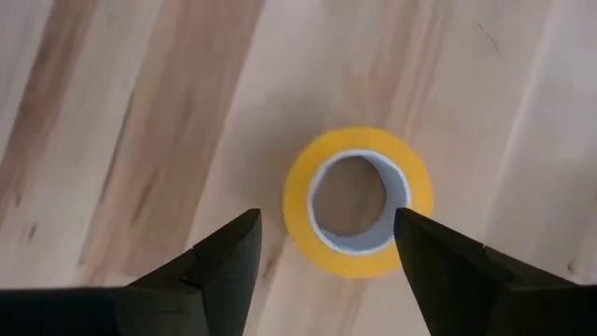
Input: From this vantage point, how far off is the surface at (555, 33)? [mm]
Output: I'd say 151 mm.
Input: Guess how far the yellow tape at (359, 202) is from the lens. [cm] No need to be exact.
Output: Somewhere near 14 cm.
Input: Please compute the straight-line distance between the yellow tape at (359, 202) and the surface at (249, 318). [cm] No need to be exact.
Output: It's about 8 cm.
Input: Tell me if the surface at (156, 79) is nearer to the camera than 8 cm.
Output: Nope
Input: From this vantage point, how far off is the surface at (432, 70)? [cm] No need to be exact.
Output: The camera is 15 cm from the surface at (432, 70).
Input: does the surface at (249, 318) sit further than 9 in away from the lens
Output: Nope
